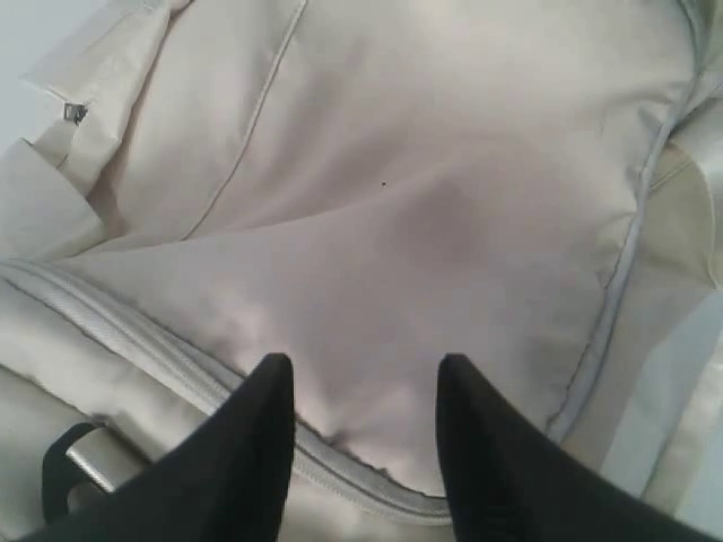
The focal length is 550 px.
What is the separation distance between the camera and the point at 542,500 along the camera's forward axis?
0.221 ft

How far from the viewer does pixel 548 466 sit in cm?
7.6

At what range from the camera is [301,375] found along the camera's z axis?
229 mm

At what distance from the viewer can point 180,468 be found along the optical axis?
7.5cm

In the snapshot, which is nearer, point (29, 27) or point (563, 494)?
point (563, 494)

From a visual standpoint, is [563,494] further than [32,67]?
No

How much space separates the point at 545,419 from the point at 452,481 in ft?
0.527

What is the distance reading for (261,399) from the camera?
0.094 meters

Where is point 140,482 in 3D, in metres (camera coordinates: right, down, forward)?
(-0.027, 0.029, 0.070)

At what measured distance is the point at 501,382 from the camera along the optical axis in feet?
0.801

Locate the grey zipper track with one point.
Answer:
[171,356]

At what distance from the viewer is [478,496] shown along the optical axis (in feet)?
0.285

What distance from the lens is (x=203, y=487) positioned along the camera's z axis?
0.070 meters

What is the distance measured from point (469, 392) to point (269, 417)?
3.5cm

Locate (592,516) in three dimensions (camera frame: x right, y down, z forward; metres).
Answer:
(0.027, 0.031, 0.064)

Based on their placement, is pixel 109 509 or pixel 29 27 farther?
pixel 29 27
